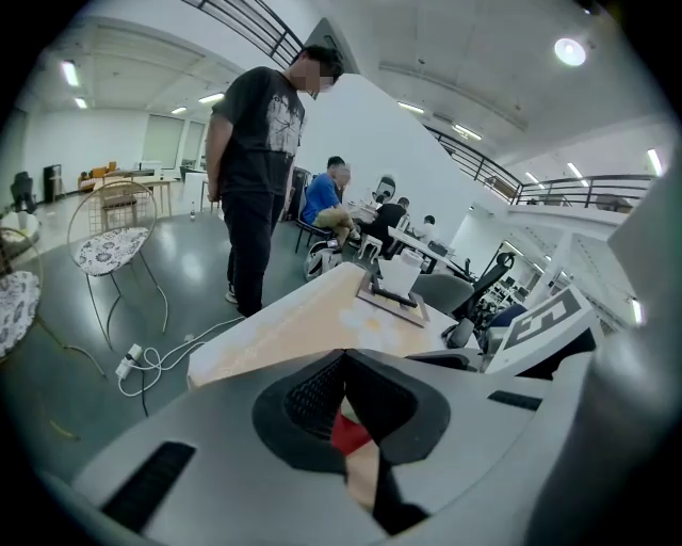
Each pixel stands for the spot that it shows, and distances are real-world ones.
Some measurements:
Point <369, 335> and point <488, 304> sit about 116.7 inches from each other.
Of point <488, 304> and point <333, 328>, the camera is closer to point <333, 328>.
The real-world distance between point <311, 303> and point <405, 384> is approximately 12.9 inches.
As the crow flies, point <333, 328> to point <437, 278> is 28.3 inches.
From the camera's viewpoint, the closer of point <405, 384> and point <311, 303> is point <405, 384>.
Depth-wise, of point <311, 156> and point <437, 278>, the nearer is point <437, 278>.
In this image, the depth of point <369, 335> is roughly 13.7 inches.
